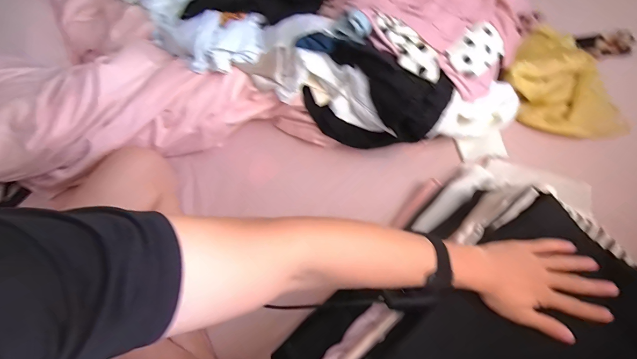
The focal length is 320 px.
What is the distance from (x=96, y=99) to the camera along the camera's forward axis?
58.9 cm

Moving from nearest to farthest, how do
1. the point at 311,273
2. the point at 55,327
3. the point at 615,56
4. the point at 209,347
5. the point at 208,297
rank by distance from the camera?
the point at 55,327 → the point at 208,297 → the point at 311,273 → the point at 209,347 → the point at 615,56

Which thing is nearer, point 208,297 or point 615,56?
point 208,297

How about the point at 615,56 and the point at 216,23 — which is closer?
the point at 216,23

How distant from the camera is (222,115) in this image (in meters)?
0.67

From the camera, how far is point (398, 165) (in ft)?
2.25

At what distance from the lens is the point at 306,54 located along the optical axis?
610 mm

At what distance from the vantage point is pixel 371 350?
375mm

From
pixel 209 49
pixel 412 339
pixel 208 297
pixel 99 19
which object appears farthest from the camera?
pixel 99 19

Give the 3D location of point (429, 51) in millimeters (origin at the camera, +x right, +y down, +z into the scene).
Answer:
(206, -237, 588)

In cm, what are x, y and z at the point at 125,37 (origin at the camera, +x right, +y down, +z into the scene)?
(-47.6, -35.0, 78.7)

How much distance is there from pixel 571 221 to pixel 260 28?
0.69 meters

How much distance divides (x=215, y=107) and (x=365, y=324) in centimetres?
49.5

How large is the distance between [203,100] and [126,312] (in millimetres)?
536

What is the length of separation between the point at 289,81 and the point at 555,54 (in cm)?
63.1

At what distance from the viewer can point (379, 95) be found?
23.80 inches

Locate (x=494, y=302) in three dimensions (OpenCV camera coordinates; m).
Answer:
(0.217, 0.152, 0.393)

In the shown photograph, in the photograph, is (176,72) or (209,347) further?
(176,72)

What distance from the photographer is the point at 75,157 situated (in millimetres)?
603

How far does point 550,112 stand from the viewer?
740mm

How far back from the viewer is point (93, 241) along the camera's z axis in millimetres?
164

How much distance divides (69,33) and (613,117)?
141.1 centimetres

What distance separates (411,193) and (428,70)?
243mm
